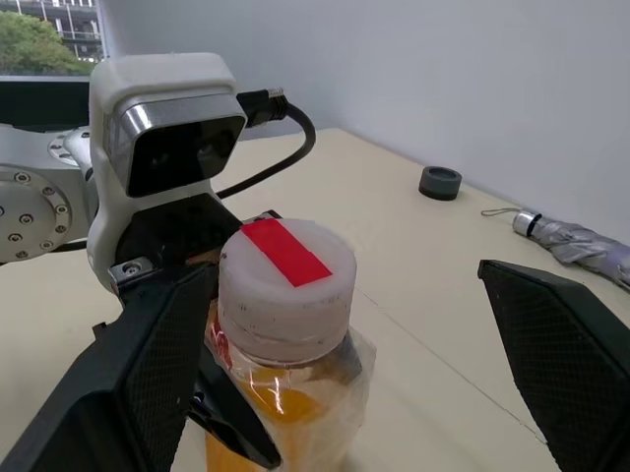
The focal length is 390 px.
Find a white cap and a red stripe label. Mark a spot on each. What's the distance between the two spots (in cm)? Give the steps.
White cap: pixel (279, 322), depth: about 10.6 cm
Red stripe label: pixel (298, 265), depth: about 11.6 cm
Difference in the image plane: about 1.6 cm
Depth difference = 11.6 - 10.6 = 1.0 cm
Straight-line distance = sqrt(difference in the image plane^2 + depth difference^2) = sqrt(1.6^2 + 1.0^2) = 1.9 cm
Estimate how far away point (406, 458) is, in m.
0.26
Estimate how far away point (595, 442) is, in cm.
6.3
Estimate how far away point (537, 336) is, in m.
0.08
